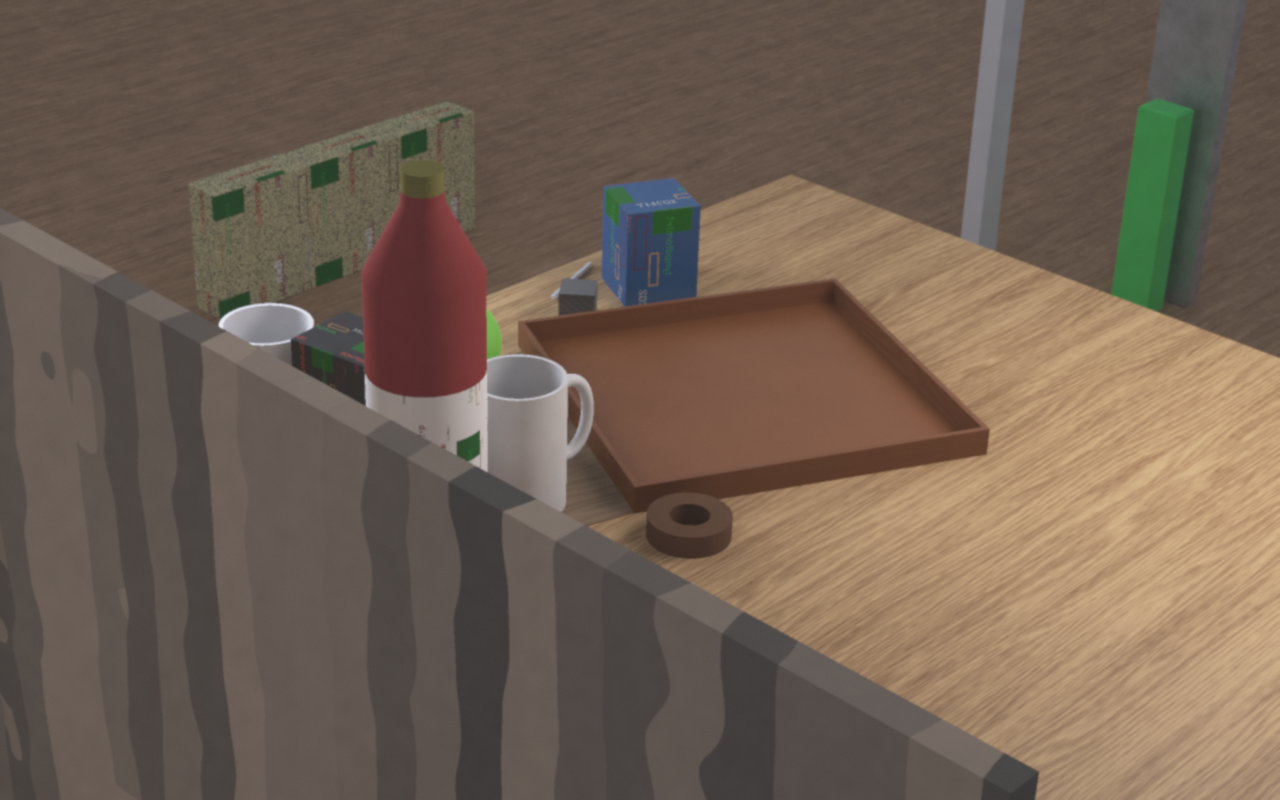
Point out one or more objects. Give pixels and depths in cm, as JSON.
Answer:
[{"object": "tray", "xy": [751, 392], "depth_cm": 188.3}, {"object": "mug", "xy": [533, 424], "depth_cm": 164.2}]

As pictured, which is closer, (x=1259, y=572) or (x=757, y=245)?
(x=1259, y=572)

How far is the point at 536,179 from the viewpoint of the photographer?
4370 millimetres

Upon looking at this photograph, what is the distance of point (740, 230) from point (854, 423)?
1.344 ft

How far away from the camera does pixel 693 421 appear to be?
183.4 centimetres

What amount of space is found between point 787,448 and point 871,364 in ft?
0.579

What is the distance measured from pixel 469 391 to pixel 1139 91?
3.662 meters

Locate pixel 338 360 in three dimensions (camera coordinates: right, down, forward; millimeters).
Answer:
(-229, -30, 1651)

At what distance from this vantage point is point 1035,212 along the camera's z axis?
4.296 metres

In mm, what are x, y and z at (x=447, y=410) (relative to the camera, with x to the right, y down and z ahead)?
(-137, 7, 1546)

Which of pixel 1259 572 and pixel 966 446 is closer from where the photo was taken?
pixel 1259 572

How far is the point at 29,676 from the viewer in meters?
1.499

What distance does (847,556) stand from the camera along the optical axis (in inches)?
65.38

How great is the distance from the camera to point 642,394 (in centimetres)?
187.4

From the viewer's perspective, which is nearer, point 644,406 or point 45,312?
point 45,312

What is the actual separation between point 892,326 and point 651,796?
1.030 meters

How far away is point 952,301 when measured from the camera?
2062 millimetres

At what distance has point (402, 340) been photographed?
151.7 cm
